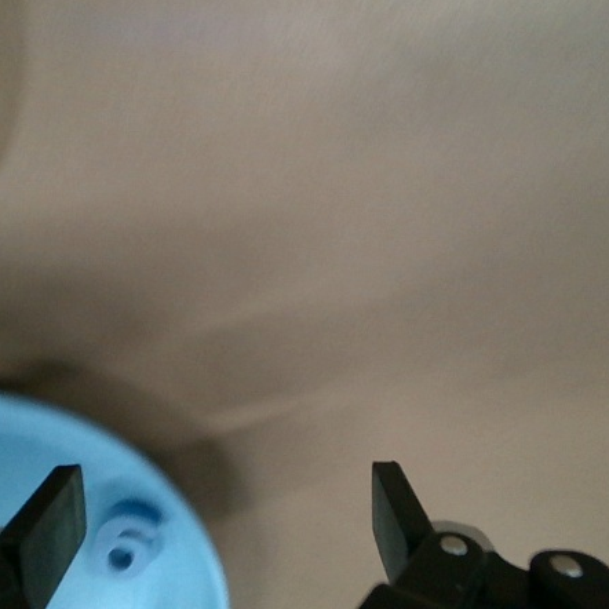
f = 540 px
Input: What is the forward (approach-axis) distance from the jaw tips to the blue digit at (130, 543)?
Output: 4.0 cm
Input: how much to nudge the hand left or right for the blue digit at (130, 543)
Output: Left: 4.2 cm
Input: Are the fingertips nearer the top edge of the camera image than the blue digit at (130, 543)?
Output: Yes
